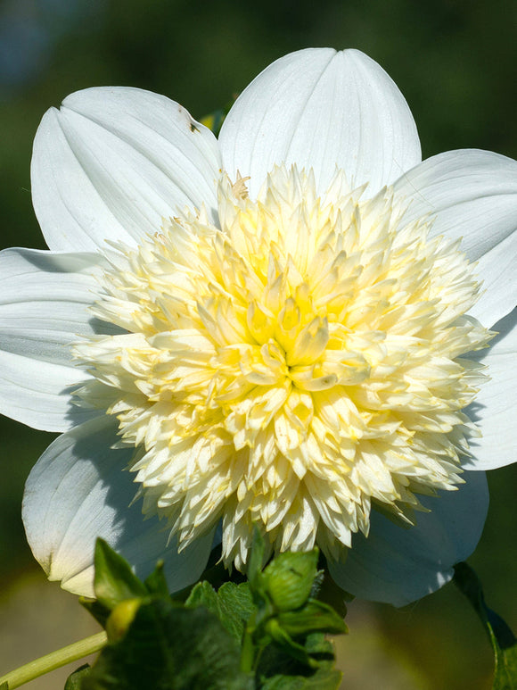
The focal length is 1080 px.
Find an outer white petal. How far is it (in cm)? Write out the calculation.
Position in the image: (321, 121)
Edges: (225, 121), (414, 121)
Span in the image = 414 - 225 = 189 px
Real span: about 2.9 cm
Distance = focal length * real span / span in the image = 1080 * 2.9 / 189 = 16.6 cm
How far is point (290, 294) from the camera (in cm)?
14.3
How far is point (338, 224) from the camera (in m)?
0.147
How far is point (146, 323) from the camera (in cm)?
14.6
